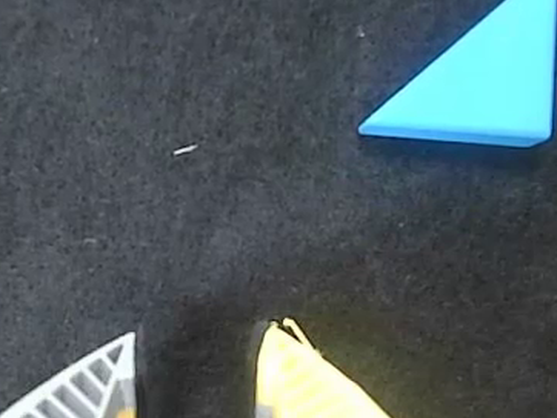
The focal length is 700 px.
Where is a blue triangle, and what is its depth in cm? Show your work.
Location: (480, 80)
Edges: (454, 43), (540, 143)
Apparent span = √((540 − 454)² + (143 − 43)²) = 132 px
True span ≈ 2.4 cm
Distance = focal length × true span ÷ apparent span = 700 × 2.4 ÷ 132 = 12.7 cm
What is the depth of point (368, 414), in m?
0.100
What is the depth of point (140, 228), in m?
0.134
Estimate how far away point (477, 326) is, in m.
0.136
